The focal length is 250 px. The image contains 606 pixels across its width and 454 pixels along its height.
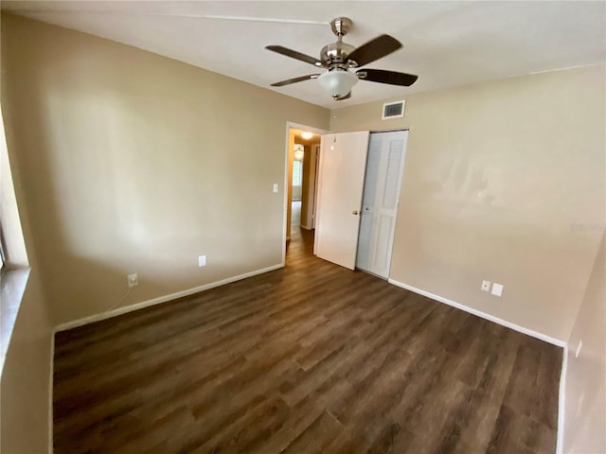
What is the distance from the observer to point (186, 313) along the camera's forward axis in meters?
2.46

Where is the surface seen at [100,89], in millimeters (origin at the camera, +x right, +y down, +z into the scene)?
(-1621, -1105, 1986)

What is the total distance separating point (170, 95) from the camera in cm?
233

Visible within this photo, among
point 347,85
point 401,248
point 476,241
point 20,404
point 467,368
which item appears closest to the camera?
point 20,404

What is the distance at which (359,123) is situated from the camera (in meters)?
3.50

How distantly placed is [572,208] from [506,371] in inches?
57.7

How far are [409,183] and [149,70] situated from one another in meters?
2.93

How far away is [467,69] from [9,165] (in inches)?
137

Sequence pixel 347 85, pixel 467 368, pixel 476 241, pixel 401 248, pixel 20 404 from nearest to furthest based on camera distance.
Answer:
pixel 20 404 → pixel 347 85 → pixel 467 368 → pixel 476 241 → pixel 401 248

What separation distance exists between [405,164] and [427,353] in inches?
82.6

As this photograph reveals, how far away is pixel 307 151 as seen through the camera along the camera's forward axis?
600cm

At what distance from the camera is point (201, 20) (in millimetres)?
1673

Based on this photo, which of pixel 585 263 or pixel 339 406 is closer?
pixel 339 406

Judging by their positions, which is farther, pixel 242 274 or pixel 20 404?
pixel 242 274

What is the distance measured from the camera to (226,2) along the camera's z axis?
147 cm

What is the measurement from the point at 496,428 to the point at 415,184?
2309mm

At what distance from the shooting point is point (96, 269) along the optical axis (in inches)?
86.1

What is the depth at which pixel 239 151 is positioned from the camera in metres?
2.91

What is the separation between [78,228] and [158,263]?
718 millimetres

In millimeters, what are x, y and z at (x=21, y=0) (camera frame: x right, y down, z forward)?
(-1688, -1359, 1484)

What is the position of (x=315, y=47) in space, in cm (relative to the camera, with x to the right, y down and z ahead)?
(10, -141, 194)

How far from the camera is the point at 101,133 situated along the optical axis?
6.67ft

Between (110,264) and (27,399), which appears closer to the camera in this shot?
(27,399)
